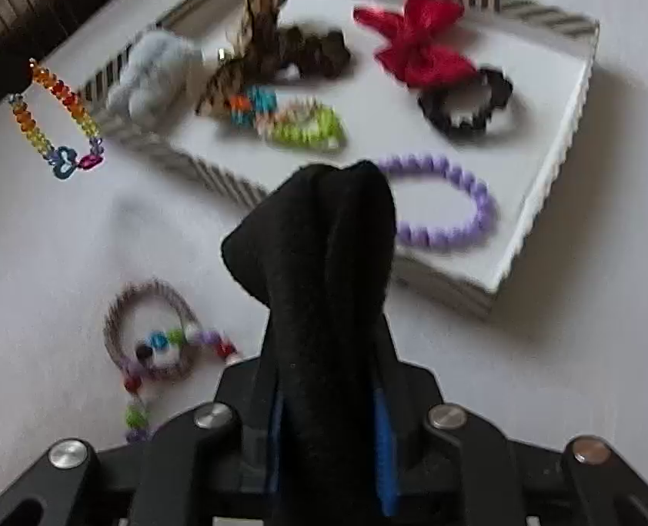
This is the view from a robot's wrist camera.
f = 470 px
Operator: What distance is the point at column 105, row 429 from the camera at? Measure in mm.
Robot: 216 mm
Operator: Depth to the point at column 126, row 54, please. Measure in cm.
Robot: 32.9 cm
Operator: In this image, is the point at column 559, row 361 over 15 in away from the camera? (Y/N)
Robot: N
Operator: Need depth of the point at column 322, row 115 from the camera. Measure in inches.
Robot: 11.2 in
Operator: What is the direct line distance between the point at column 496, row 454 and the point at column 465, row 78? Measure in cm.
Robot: 25.0 cm
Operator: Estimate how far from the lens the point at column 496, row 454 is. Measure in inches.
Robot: 2.8 in
